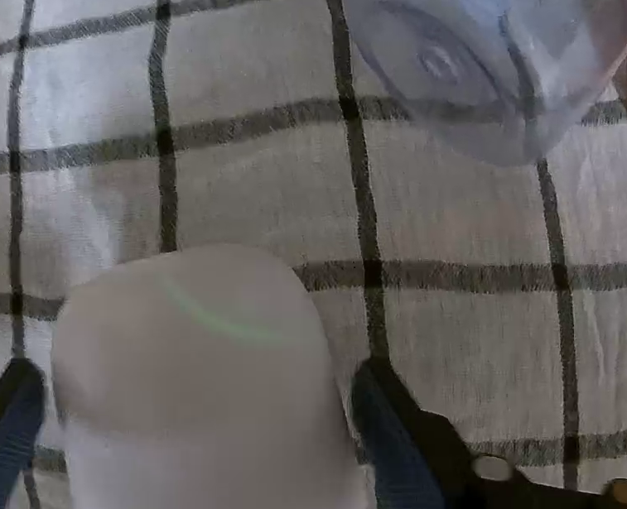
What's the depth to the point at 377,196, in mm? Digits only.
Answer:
154
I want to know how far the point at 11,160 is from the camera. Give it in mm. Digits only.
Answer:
164
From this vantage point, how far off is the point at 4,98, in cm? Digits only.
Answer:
17
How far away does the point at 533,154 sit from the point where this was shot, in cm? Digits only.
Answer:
12
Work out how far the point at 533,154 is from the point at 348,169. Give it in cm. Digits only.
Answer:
6
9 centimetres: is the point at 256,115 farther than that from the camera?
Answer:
yes
